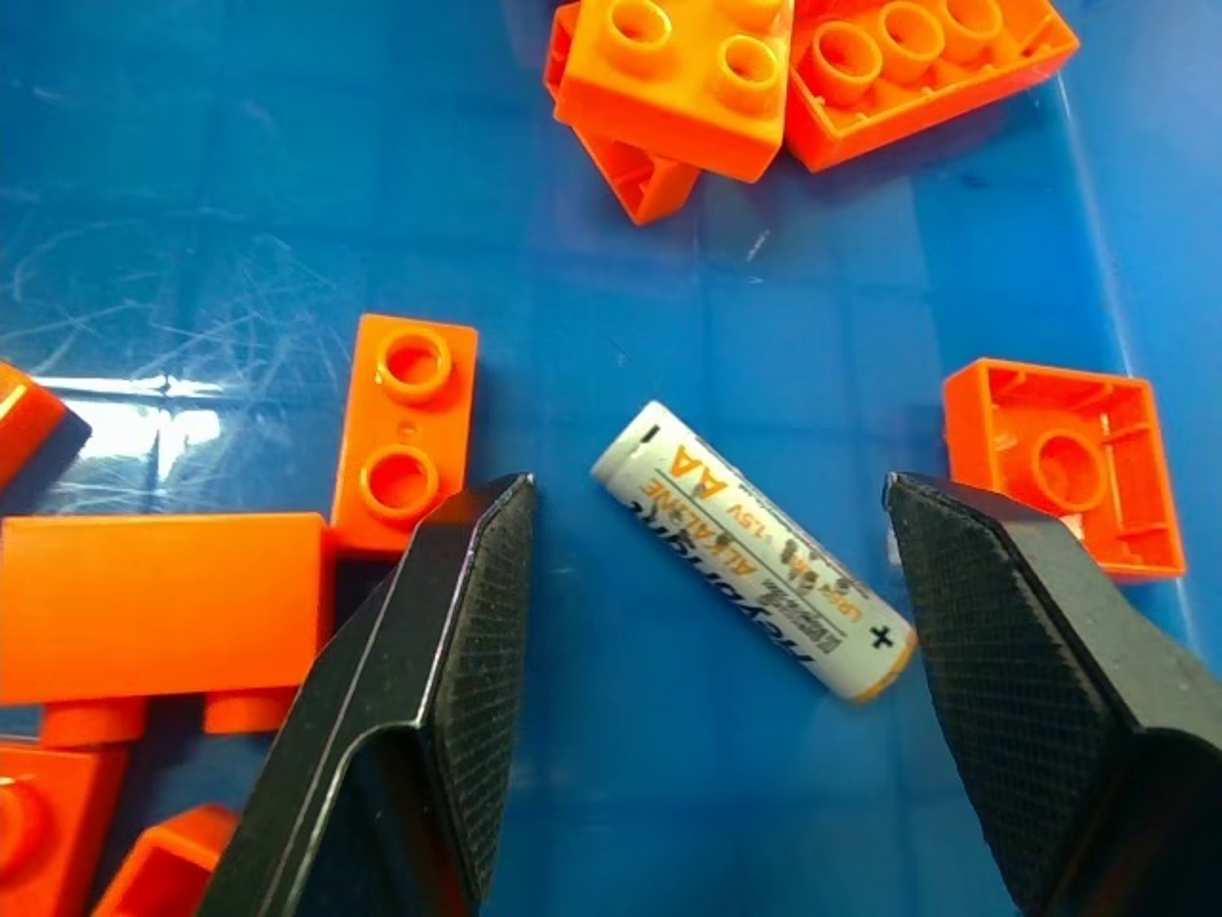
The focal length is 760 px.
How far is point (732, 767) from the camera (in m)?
0.106
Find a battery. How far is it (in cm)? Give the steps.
Position in the image: (755, 549)
Edges: (620, 434), (894, 678)
Size in pixels = √((894 - 620)² + (678 - 434)²) = 367 px
Physical size ≈ 5.1 cm
Distance = focal length × physical size / size in pixels = 760 × 5.1 / 367 = 10.6 cm
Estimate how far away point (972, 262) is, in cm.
14.0
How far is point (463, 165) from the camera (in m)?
0.123
